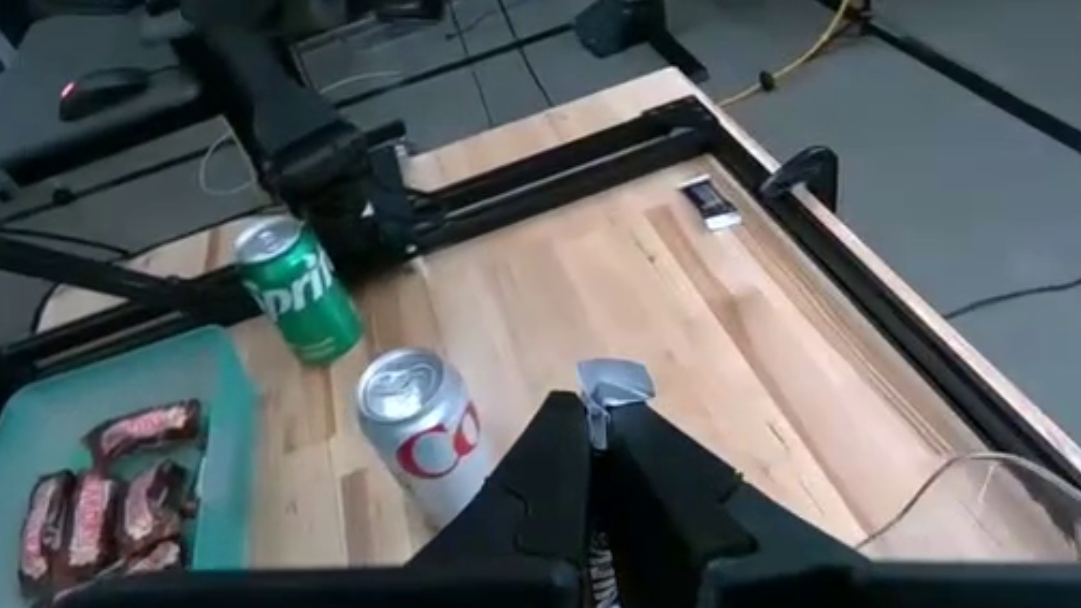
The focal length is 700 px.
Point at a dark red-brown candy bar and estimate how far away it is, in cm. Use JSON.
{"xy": [48, 503], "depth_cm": 52.4}
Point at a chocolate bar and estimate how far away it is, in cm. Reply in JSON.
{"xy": [153, 499], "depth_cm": 50.0}
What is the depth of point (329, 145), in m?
0.587
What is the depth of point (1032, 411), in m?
0.426
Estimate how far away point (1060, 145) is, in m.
1.833
